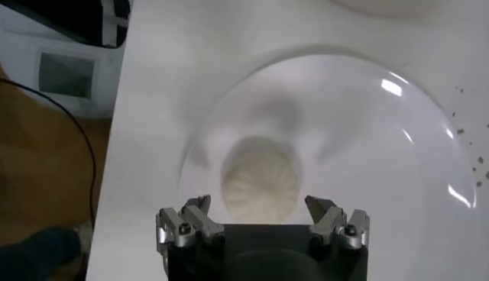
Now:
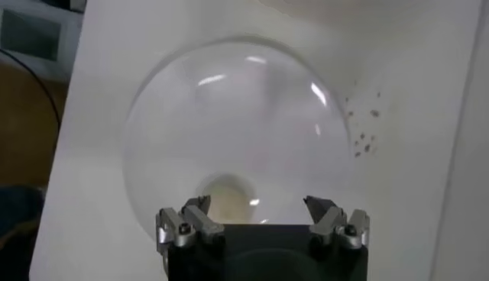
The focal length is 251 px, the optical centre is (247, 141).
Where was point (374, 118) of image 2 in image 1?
out of view
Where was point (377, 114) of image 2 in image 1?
out of view
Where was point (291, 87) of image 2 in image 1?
[382, 105]
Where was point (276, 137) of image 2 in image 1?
[368, 170]
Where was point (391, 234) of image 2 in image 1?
out of view
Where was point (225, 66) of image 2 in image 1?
[298, 86]
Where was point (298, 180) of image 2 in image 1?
[402, 224]
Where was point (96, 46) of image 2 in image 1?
[141, 78]
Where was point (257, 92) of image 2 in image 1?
[339, 114]
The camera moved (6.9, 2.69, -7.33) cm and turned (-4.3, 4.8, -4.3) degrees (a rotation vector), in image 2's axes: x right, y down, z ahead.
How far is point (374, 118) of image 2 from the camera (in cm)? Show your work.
In image 1: out of view, so can't triangulate
Depth ≈ 39.5 cm
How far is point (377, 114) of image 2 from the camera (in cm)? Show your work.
In image 1: out of view, so can't triangulate
Depth ≈ 39.5 cm
